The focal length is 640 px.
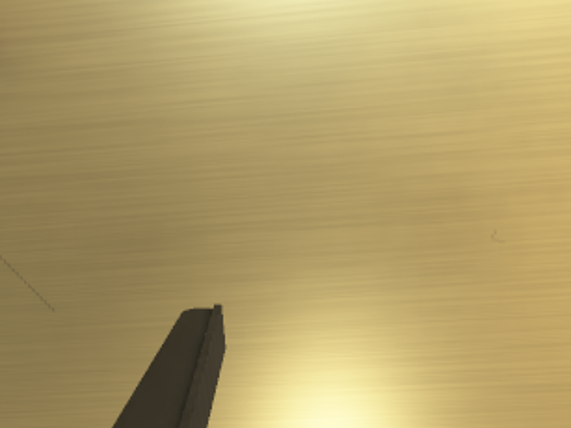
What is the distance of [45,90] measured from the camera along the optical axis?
6.09 inches

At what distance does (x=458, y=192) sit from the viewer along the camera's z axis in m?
0.156

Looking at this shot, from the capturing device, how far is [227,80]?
5.82 inches

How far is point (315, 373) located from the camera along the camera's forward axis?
19.3cm
